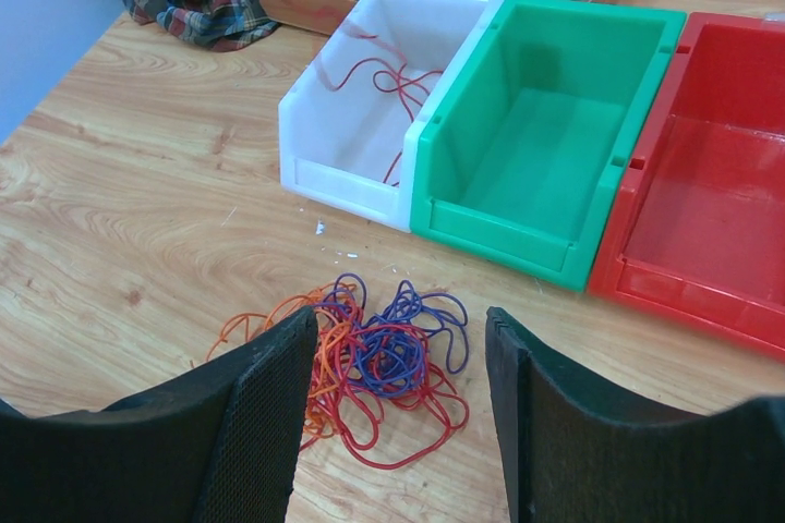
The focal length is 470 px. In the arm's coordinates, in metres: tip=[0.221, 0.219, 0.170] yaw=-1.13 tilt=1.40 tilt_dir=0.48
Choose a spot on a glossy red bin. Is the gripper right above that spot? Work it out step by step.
Glossy red bin: at (744, 245)
Spot straight below the gripper: (476, 420)
Gap right in the picture ≈ 0.174 m
Gap up in the picture ≈ 0.094 m
Picture right, in the arm's axes = (cos(yaw), sin(yaw)) = (cos(-1.13), sin(-1.13)) = (0.427, -0.904)
Picture up, in the arm's axes = (-sin(yaw), cos(yaw)) = (0.904, 0.427)
Move = gap right × picture right + gap up × picture up = 0.174 × (0.427, -0.904) + 0.094 × (0.904, 0.427) = (0.159, -0.117) m
Goal = tip + move = (0.221, 0.219) + (0.159, -0.117) = (0.380, 0.102) m
Length of the move = √(0.159² + (-0.117)²) = 0.197 m
Lined up (within 0.02 m)? 0.197 ≥ 0.02, so no
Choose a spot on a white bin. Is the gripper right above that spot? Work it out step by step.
White bin: at (349, 128)
Spot straight below the gripper: (476, 420)
Gap right in the picture ≈ -0.093 m
Gap up in the picture ≈ 0.244 m
Picture right, in the arm's axes = (cos(yaw), sin(yaw)) = (cos(-1.13), sin(-1.13)) = (0.427, -0.904)
Picture up, in the arm's axes = (-sin(yaw), cos(yaw)) = (0.904, 0.427)
Move = gap right × picture right + gap up × picture up = -0.093 × (0.427, -0.904) + 0.244 × (0.904, 0.427) = (0.181, 0.188) m
Goal = tip + move = (0.221, 0.219) + (0.181, 0.188) = (0.402, 0.407) m
Length of the move = √(0.181² + 0.188²) = 0.261 m
Lined up (within 0.02 m)? 0.261 ≥ 0.02, so no
